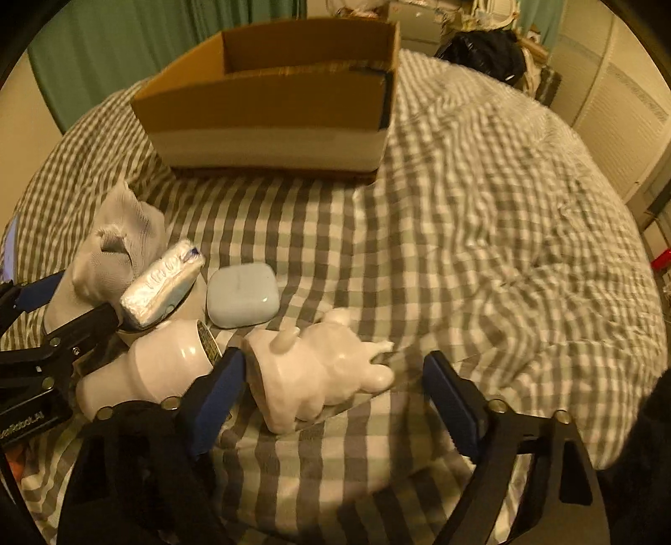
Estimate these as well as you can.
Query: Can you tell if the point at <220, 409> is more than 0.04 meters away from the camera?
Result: yes
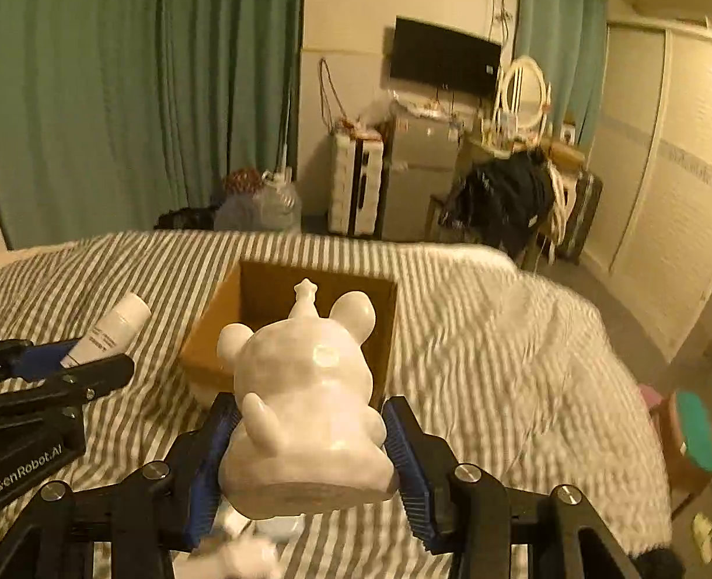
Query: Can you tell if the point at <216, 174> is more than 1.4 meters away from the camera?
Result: yes
